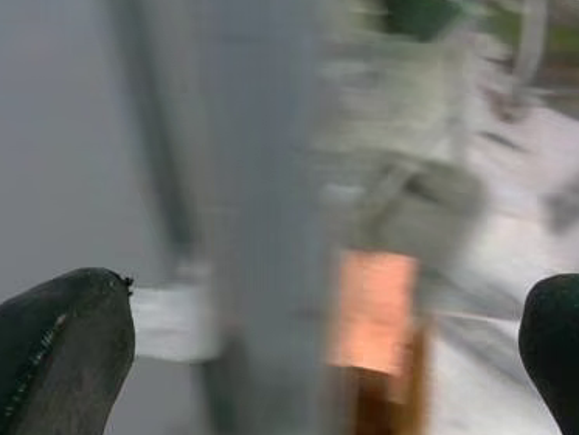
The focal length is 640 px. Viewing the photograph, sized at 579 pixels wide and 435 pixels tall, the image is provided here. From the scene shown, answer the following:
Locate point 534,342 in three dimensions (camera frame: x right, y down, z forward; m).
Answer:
(0.039, 0.020, 0.097)

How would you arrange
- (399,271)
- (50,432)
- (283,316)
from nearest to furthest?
(50,432) < (283,316) < (399,271)

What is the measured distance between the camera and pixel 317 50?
0.137m

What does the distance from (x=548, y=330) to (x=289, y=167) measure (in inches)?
3.04

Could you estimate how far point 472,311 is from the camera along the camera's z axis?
3.481 feet

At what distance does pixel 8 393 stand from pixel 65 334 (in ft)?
0.040

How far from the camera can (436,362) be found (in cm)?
98.3

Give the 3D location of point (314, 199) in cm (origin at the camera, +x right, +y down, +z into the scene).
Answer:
(0.6, -0.4, 16.2)

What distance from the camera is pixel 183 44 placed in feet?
0.426

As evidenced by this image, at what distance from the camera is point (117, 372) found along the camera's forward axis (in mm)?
99

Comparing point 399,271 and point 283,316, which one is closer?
point 283,316

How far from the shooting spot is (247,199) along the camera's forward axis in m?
0.158

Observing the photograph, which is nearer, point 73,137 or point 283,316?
point 73,137

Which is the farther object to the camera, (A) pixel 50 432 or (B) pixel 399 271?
(B) pixel 399 271

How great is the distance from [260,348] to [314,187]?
6.5 centimetres

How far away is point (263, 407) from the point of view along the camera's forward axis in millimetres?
224

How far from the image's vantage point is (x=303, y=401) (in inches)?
8.86

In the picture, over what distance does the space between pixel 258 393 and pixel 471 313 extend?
905mm

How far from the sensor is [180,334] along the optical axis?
192 mm

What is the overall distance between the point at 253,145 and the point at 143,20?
37 mm

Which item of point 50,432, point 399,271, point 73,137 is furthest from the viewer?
point 399,271

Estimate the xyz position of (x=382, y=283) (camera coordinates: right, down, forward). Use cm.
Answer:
(12.6, 9.0, 84.8)
